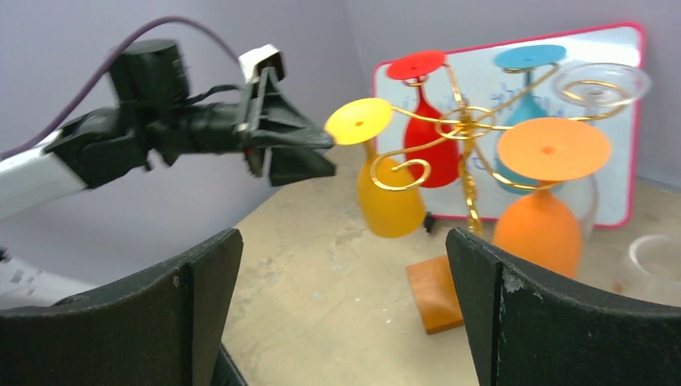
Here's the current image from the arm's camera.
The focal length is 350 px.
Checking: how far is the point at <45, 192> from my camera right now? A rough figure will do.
0.36 m.
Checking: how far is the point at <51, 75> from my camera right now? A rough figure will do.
0.59 m.
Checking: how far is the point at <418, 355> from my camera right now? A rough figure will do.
0.52 m.
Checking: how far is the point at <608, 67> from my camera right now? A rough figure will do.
0.30 m.
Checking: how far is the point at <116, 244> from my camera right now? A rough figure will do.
0.75 m.
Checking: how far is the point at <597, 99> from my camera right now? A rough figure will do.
0.29 m.
